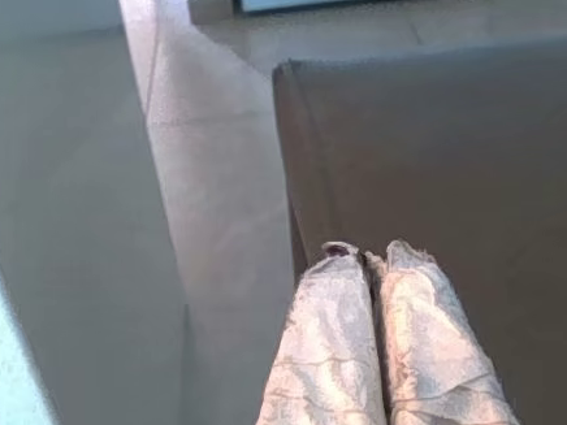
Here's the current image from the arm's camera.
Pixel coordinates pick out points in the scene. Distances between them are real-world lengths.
Now find how far pixel (x=12, y=424) is from pixel (x=27, y=4). Answer: roughly 0.9 feet
farther from camera: pixel (x=160, y=100) or pixel (x=224, y=1)? Answer: pixel (x=224, y=1)
pixel (x=12, y=424) or pixel (x=210, y=76) nearer to camera Answer: pixel (x=12, y=424)
What is the distance between the camera and pixel (x=27, y=4)? Answer: roughly 2.0 feet
Which is further off, pixel (x=167, y=31) or pixel (x=95, y=283)? Answer: pixel (x=167, y=31)
Can you measure pixel (x=224, y=1) to pixel (x=95, y=283)? Answer: roughly 5.5 feet
